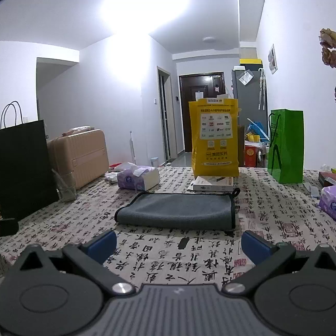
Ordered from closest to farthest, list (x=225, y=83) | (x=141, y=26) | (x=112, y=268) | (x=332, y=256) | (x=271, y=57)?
(x=332, y=256), (x=112, y=268), (x=271, y=57), (x=141, y=26), (x=225, y=83)

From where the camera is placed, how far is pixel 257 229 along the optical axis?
373mm

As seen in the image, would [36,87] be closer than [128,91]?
No

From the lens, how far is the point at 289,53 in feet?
4.16

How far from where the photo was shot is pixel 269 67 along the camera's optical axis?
2086 millimetres

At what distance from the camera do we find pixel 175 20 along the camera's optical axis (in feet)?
8.59

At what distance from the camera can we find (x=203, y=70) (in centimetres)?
450.8

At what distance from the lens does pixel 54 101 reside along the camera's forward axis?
138.69 inches

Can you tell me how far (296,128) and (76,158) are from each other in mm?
849

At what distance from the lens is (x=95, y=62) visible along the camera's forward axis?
3055mm

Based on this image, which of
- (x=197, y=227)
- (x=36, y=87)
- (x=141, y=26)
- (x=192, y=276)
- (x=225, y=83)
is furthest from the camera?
(x=225, y=83)

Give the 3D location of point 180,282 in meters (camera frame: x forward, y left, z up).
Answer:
(0.266, -0.018, -0.180)

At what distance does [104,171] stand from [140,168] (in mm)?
337

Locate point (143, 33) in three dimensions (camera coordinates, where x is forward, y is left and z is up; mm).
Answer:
(2901, 496, 2498)

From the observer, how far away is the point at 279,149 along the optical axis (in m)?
0.63

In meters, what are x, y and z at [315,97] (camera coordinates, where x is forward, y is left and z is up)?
(0.944, -0.967, 0.507)

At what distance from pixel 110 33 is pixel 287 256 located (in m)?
3.85

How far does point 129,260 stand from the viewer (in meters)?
0.33

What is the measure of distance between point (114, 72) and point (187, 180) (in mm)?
3036

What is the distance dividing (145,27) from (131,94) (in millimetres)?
1352

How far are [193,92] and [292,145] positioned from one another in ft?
15.20

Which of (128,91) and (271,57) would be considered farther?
(128,91)

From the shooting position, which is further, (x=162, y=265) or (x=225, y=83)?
(x=225, y=83)
